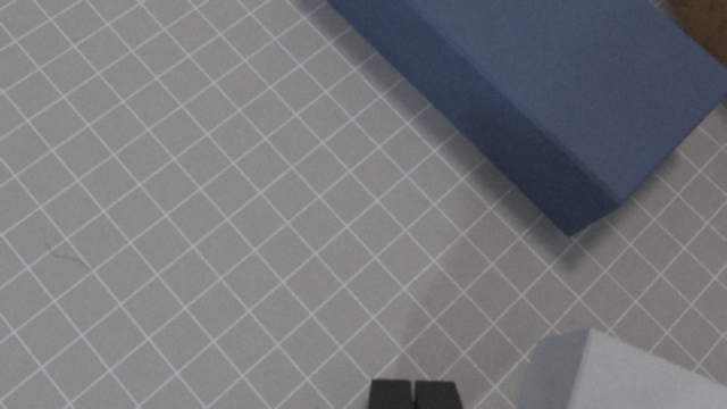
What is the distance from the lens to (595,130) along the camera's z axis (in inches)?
5.83

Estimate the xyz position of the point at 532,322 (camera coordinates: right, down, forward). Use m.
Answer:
(0.046, 0.032, 0.165)

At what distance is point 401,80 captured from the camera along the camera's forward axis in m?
0.183

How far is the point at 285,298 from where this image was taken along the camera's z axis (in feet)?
0.526

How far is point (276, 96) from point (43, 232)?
0.073 meters

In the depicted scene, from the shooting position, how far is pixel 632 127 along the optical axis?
0.489 ft

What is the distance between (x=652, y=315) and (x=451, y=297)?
0.187ft

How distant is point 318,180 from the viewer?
0.171 metres

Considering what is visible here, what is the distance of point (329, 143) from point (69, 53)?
0.261 ft

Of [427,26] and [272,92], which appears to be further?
[272,92]

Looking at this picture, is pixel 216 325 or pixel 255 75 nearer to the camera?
pixel 216 325

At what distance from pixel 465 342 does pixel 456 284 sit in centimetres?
1.6

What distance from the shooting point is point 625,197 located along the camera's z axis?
0.143 meters

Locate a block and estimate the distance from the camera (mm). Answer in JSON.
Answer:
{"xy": [552, 89], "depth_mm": 150}

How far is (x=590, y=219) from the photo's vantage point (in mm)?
157

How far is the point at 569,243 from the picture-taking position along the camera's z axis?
0.173 meters

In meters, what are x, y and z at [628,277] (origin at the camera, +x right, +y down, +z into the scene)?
(0.075, 0.021, 0.171)
